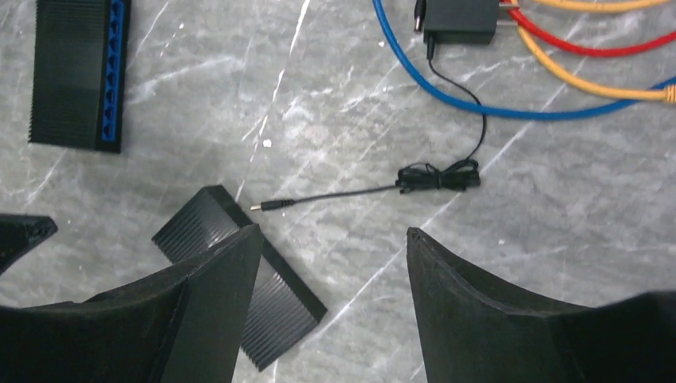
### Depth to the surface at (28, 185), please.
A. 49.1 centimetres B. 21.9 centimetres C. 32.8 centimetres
C

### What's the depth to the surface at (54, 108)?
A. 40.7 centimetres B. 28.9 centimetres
B

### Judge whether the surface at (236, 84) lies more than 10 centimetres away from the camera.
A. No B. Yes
B

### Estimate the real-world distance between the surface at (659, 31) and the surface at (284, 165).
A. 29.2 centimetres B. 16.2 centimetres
A

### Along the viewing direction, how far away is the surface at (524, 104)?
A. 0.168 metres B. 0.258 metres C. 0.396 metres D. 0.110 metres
B

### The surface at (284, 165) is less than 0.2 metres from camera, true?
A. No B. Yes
A

